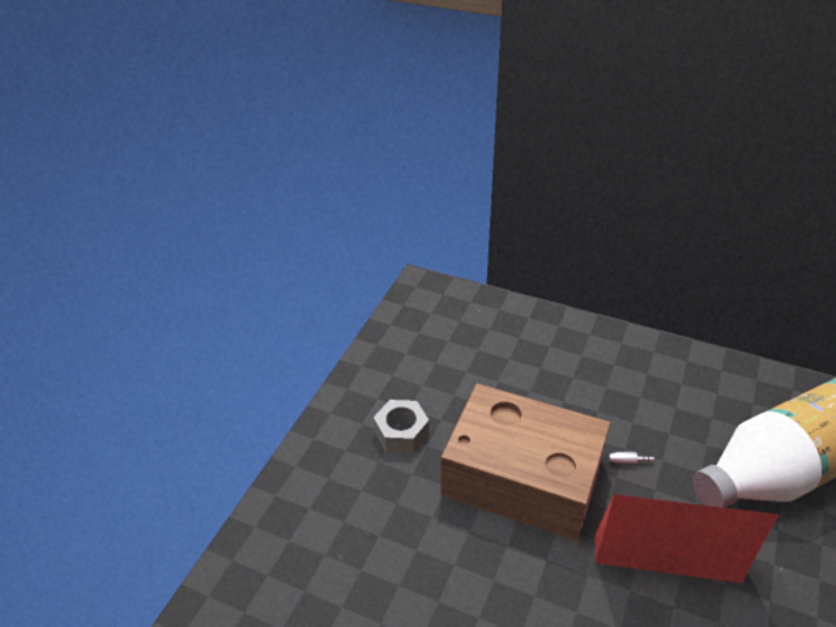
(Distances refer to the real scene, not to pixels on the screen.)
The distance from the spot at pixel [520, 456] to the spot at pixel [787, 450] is 7.3 inches.
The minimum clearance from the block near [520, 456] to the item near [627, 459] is 0.2 inches.
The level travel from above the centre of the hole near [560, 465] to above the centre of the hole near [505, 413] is 2.3 inches.
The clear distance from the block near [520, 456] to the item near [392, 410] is 1.2 inches.
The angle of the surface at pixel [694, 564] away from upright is 0°.
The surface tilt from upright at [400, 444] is 1°.
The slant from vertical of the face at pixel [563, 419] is 90°.
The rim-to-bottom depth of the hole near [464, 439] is 0.2 inches.
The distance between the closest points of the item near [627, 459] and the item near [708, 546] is 2.5 inches.
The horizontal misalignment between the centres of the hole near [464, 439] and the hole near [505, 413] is 1.6 inches.
